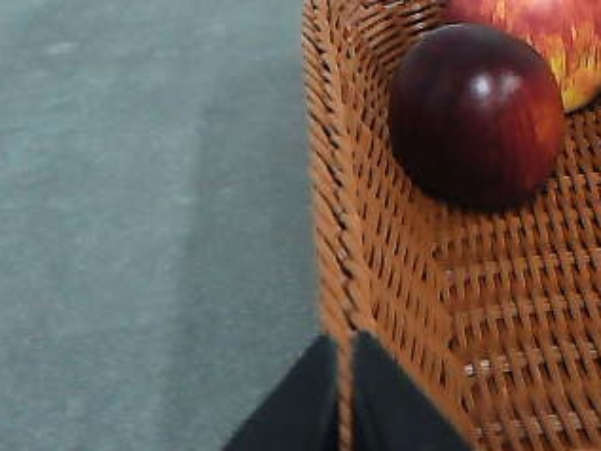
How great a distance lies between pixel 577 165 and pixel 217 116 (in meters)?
0.183

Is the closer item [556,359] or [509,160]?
[556,359]

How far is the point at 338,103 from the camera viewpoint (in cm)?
29.7

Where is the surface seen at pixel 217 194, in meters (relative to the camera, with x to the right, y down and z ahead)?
(-0.036, -0.014, 0.378)

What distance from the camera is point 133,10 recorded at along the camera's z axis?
1.864 ft

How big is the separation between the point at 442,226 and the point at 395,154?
3.3 cm

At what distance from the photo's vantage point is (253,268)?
334 mm

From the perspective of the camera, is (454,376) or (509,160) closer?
(454,376)

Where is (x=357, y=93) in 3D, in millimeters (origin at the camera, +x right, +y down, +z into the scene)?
(22, -51, 329)

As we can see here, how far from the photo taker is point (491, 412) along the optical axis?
0.833 ft

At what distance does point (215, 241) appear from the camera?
1.151 feet

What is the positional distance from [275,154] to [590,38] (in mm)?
148

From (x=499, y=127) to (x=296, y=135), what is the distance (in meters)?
0.133

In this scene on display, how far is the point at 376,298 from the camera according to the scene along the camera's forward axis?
9.06 inches

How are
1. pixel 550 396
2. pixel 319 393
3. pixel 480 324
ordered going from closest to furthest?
pixel 319 393 < pixel 550 396 < pixel 480 324

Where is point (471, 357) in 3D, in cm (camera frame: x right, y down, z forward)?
(5.3, 4.1, 27.0)

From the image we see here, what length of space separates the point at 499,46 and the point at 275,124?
14.6 cm

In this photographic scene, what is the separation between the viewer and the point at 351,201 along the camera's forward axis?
0.832 feet

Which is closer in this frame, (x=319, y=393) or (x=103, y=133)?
(x=319, y=393)

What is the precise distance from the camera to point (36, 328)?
1.076 feet

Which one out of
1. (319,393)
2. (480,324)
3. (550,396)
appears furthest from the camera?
(480,324)

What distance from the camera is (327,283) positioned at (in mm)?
231

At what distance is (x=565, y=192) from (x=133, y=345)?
168 mm
